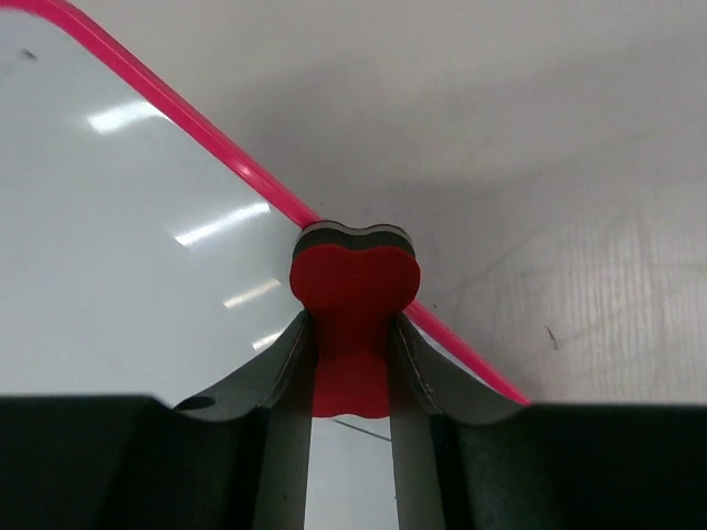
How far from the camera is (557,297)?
22.7cm

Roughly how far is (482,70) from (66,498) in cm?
25.2

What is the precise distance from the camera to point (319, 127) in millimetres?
270

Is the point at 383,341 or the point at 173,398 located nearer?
the point at 383,341

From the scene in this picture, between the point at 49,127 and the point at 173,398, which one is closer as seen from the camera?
the point at 49,127

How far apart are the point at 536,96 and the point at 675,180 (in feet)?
0.254

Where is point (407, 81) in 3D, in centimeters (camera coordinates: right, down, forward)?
(3.0, -10.9, 24.6)

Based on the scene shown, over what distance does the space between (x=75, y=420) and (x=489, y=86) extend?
24.4cm

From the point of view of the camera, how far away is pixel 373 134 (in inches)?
10.11

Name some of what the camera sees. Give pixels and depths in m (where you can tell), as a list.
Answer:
- board (134, 244)
- red bone-shaped eraser (354, 304): 0.137 m

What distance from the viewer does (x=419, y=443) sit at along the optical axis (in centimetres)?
7.5

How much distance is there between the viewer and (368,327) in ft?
0.467

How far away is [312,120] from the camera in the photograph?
10.67 inches

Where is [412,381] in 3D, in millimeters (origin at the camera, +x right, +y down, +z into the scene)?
(12, 22, 88)

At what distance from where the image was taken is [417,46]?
0.242m

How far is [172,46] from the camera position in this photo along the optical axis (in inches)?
12.03

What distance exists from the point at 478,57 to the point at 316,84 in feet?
0.322
